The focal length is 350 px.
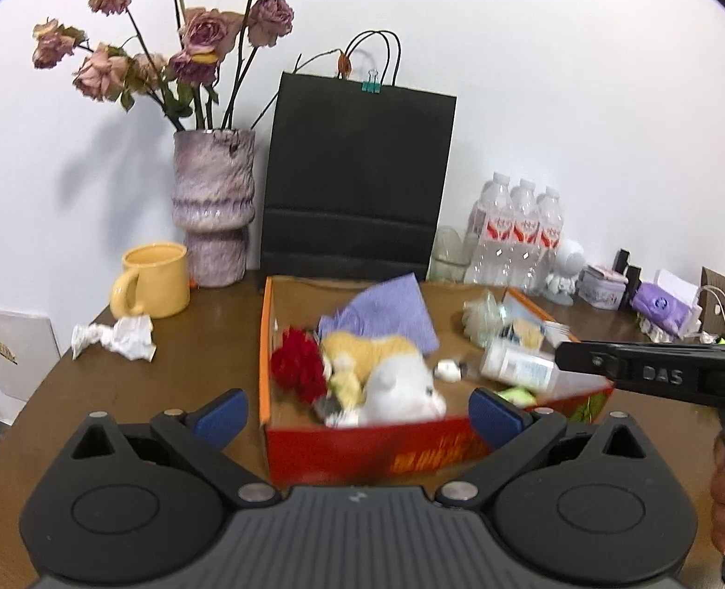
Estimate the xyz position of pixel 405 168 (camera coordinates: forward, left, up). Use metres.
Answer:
(0.473, -0.062, 0.181)

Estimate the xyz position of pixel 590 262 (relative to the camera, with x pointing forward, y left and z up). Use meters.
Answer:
(0.715, -0.556, 0.083)

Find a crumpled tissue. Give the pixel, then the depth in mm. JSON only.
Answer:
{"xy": [117, 336], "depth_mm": 328}

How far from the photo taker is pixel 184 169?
16.57 inches

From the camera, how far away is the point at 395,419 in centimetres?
23.7

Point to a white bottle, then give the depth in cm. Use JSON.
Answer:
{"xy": [518, 369], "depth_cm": 33.0}

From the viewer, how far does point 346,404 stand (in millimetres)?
271

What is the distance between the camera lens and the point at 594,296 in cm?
67.0

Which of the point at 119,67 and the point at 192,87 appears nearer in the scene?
the point at 119,67

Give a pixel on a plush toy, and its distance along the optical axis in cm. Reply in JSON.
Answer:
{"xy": [397, 387], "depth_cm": 24.6}

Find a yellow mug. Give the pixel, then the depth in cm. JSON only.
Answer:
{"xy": [152, 285], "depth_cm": 38.7}

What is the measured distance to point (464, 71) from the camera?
515mm

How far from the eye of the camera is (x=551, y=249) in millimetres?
623

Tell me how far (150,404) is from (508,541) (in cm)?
32.6

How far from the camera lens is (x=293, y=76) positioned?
1.335ft

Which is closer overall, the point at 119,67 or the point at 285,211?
the point at 119,67

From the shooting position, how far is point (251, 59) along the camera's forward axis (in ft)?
1.172

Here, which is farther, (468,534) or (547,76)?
(547,76)

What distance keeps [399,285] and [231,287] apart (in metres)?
0.273

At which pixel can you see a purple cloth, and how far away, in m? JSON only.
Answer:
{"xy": [383, 310], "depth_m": 0.398}

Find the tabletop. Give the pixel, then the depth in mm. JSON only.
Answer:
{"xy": [199, 348], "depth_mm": 367}

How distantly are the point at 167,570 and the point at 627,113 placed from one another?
3.165 ft

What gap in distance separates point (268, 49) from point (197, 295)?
1.390ft
